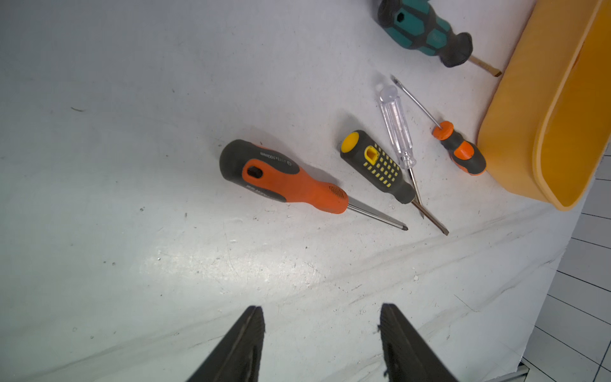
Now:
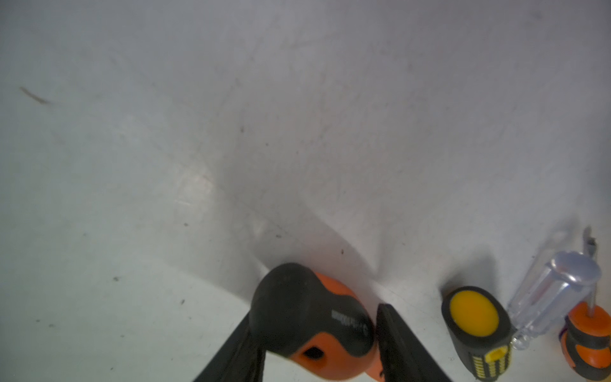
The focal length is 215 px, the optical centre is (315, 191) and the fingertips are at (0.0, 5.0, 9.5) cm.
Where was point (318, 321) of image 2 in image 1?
[250, 155]
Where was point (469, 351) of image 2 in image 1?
[357, 161]
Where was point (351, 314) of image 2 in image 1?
[276, 156]
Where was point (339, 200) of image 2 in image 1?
[240, 111]
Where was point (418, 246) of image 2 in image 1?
[302, 122]
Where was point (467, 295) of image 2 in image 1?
[346, 138]
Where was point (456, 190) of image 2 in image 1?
[297, 81]
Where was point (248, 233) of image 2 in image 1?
[202, 150]
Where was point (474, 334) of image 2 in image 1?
[352, 149]
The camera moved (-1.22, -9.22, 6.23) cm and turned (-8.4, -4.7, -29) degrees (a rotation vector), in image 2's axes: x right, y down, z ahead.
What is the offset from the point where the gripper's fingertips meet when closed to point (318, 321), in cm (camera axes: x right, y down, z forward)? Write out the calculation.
Match in image 1: (250, 155)
Lens distortion: small
Without the rotation = (250, 155) rotated by (8.4, 4.7, 29) degrees = (300, 100)
Disparity in y = 100 - 321 = -221 px
Pixels from centre = 100 - 191 = -91 px
Depth = (focal length * move down - pixels from centre * move ahead) / disparity = (215 * (-9.22) - (-91) * 6.23) / (-221) = (-1982.3 - (-566.93)) / (-221) = -1415.37 / (-221) = 6.4 cm
Right of the camera ~ 0.1 cm
Down from the camera ~ 3.6 cm
Offset = (right, down, depth) - fingertips = (0.1, 3.6, 6.4) - (0.0, 5.0, 9.5) = (0.1, -1.4, -3.1) cm
Between the fingers? no
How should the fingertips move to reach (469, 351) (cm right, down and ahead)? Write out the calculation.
Match in image 1: (357, 161)
Lens distortion: small
Without the rotation = (357, 161) rotated by (8.4, 4.7, 29) degrees = (394, 158)
Disparity in y = 158 - 351 = -193 px
Pixels from centre = 158 - 191 = -33 px
Depth = (focal length * move down - pixels from centre * move ahead) / disparity = (215 * (-9.22) - (-33) * 6.23) / (-193) = (-1982.3 - (-205.59)) / (-193) = -1776.71 / (-193) = 9.2 cm
Right of the camera ~ 6.6 cm
Down from the camera ~ 6.4 cm
Offset = (right, down, depth) - fingertips = (6.6, 6.4, 9.2) - (0.0, 5.0, 9.5) = (6.6, 1.4, -0.3) cm
Between the fingers? no
